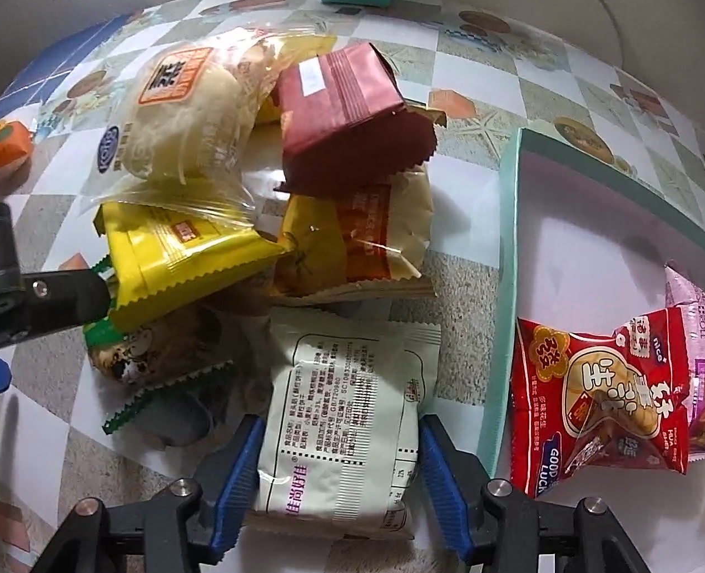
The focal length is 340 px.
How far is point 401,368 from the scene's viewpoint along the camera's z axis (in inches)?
4.37

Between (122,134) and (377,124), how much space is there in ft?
0.31

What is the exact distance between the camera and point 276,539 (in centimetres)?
10.2

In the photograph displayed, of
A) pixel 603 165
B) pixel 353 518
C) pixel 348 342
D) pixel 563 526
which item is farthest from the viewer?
pixel 603 165

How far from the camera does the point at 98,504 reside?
0.05 meters

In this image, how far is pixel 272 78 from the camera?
11.8 cm

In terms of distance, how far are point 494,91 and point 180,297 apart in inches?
9.16

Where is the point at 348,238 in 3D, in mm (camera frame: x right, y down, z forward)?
(-1, -15, 106)

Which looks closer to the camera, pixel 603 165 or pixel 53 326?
pixel 53 326

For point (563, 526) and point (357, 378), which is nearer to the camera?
point (563, 526)

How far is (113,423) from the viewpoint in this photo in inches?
4.06

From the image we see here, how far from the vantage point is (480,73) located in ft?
0.68

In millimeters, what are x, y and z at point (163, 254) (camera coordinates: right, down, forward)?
(-59, -11, 95)

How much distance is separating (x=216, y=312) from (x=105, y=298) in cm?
4.9

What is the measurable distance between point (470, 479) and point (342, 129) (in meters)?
0.10

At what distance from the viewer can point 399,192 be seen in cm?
11.4

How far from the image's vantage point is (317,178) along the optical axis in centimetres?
10.5
